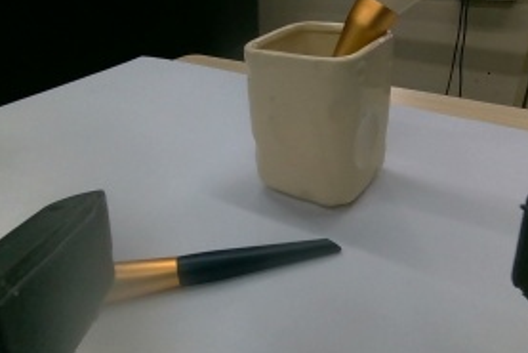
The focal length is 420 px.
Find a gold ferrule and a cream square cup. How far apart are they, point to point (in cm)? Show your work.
Gold ferrule: pixel (143, 277), depth ≈ 23.2 cm
Cream square cup: pixel (317, 92), depth ≈ 24.5 cm
Difference across the image ≈ 14.5 cm
Depth difference = 24.5 − 23.2 = 1.3 cm
Distance = √(difference across the image² + depth difference²) = √(14.5² + 1.3²) = 14.6 cm
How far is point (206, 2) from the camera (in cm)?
123.9
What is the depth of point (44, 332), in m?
0.064
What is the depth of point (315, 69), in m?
0.238
